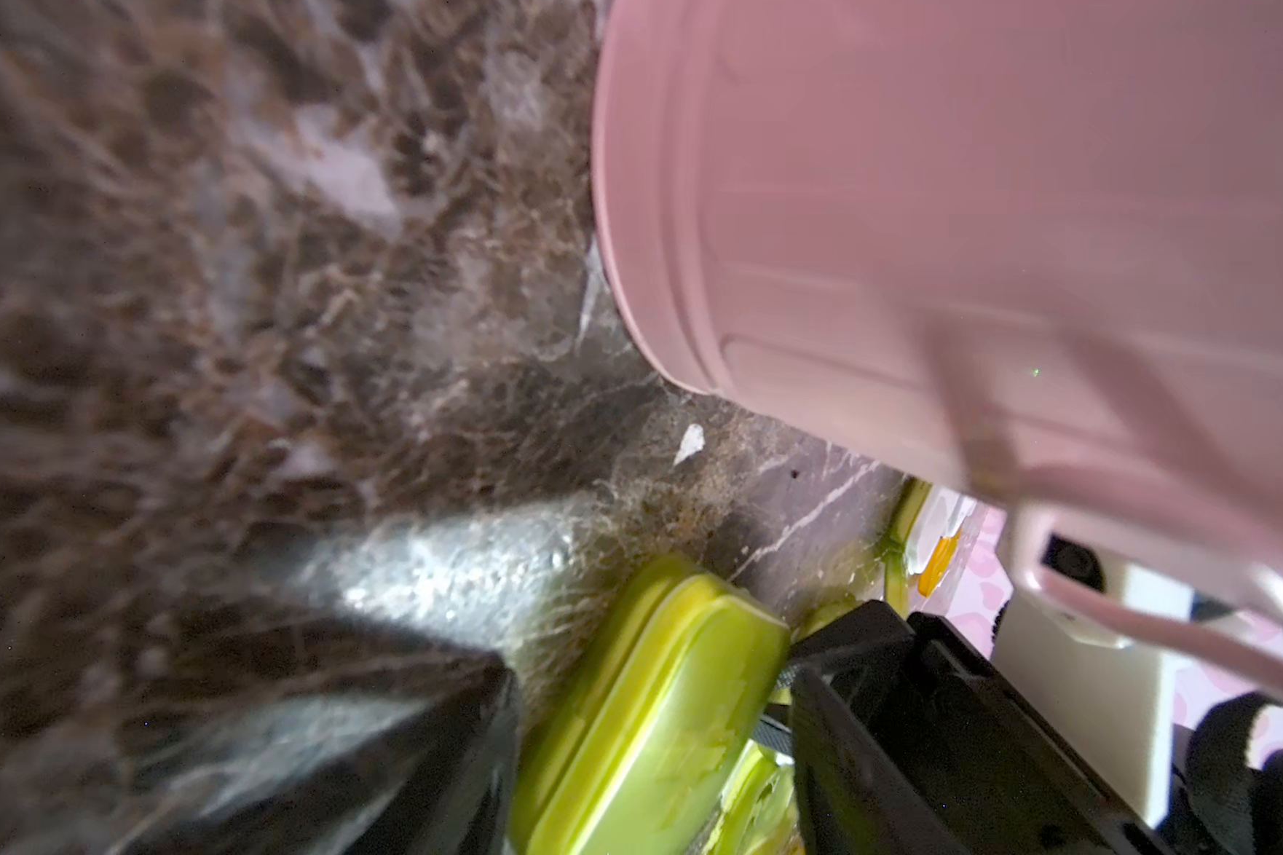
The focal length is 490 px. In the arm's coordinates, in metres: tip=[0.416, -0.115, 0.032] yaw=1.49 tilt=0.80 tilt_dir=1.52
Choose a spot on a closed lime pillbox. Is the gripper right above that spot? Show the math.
Closed lime pillbox: at (652, 729)
Spot straight below the gripper: (621, 663)
Gap right in the image: about 0.001 m
Gap up in the image: about -0.013 m
Image right, in the arm's axes = (cos(yaw), sin(yaw)) = (cos(1.49), sin(1.49)) = (0.081, 0.997)
Image up, in the arm's axes = (-sin(yaw), cos(yaw)) = (-0.997, 0.081)
Move = gap right * image right + gap up * image up = 0.001 * (0.081, 0.997) + (-0.013) * (-0.997, 0.081) = (0.013, 0.000) m
New position = tip + move = (0.416, -0.115) + (0.013, 0.000) = (0.429, -0.115) m
Length of the move = sqrt(0.013^2 + 0.000^2) = 0.013 m
Lined up (within 0.02 m)? 0.013 < 0.02, so yes
